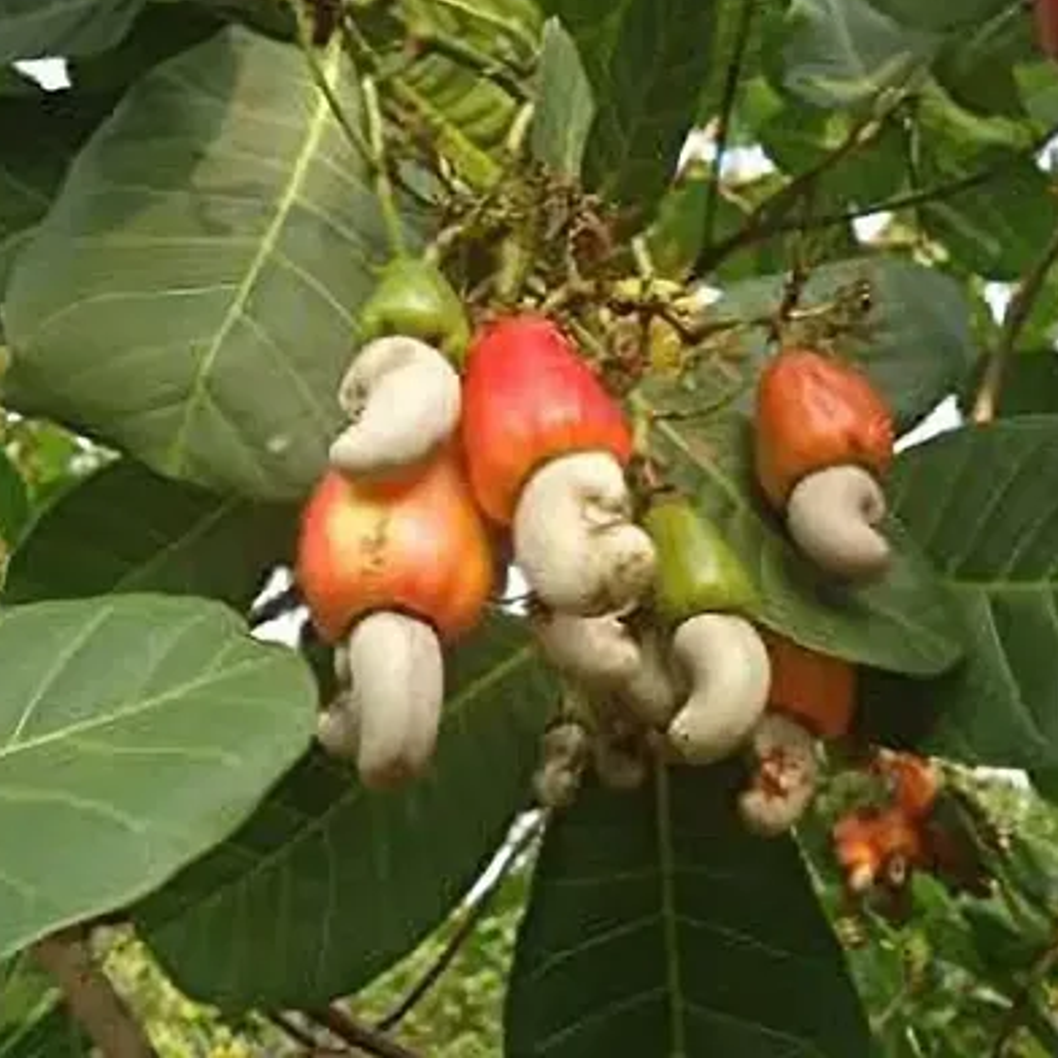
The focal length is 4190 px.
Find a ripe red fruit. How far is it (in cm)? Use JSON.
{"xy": [530, 408], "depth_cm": 74.4}
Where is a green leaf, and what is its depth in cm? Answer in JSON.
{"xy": [206, 271], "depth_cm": 83.8}
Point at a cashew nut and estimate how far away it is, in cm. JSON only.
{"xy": [387, 700], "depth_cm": 72.4}
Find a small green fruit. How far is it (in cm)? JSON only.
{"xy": [694, 565], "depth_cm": 75.9}
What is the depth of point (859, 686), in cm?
85.6
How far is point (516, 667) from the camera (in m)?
0.906
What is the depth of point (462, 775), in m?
0.900
